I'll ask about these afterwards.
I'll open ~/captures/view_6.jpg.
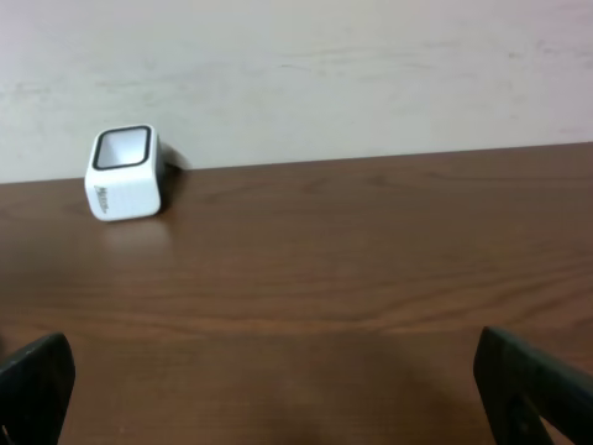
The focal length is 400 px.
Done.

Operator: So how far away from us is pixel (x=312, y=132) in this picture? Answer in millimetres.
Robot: 589 millimetres.
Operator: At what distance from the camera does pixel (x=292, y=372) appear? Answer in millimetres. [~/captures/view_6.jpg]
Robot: 283 millimetres.
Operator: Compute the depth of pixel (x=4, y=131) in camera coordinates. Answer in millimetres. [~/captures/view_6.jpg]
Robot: 586 millimetres.
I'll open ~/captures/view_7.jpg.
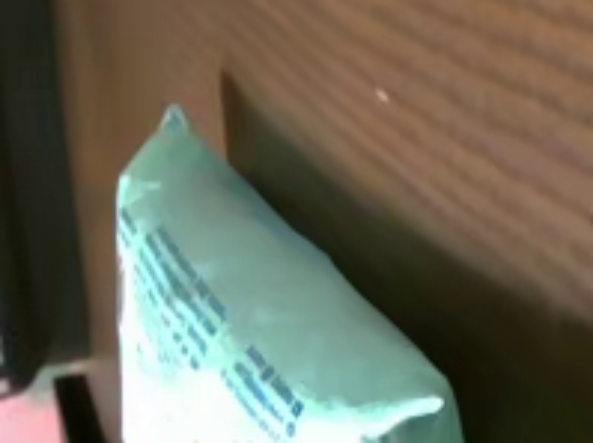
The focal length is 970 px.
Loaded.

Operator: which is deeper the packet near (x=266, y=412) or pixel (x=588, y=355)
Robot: The packet near (x=266, y=412).
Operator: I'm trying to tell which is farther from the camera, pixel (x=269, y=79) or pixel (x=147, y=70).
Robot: Pixel (x=147, y=70).
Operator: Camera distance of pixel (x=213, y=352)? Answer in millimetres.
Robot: 135 millimetres.
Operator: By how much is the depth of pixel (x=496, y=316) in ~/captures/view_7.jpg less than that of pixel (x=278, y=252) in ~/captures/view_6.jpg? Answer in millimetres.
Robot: 310 millimetres.
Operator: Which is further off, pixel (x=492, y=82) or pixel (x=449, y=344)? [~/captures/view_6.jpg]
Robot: Pixel (x=492, y=82).
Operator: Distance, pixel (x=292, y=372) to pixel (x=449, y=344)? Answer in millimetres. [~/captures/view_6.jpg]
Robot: 116 millimetres.
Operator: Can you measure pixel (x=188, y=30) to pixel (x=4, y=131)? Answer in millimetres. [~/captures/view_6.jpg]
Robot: 338 millimetres.
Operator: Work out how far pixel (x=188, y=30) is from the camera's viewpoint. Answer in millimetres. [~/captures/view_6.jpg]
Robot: 516 millimetres.
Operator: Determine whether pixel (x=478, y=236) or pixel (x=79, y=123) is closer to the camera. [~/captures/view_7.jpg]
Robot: Pixel (x=478, y=236).
